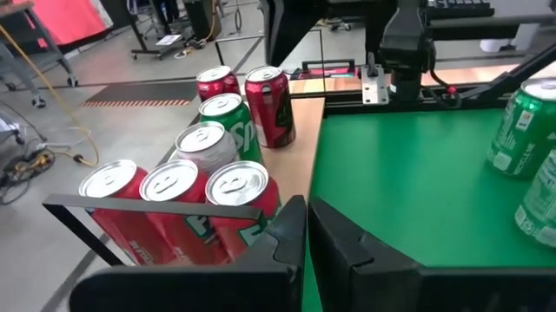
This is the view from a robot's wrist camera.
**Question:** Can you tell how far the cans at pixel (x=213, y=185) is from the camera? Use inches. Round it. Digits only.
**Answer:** 9

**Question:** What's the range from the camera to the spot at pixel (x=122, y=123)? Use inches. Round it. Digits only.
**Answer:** 102

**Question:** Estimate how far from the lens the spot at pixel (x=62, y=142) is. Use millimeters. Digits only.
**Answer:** 2522

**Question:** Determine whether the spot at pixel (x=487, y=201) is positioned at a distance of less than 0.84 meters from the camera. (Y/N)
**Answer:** Y

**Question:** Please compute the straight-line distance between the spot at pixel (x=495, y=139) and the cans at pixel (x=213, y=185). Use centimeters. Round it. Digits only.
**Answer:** 40

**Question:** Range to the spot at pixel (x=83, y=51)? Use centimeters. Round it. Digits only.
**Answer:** 489

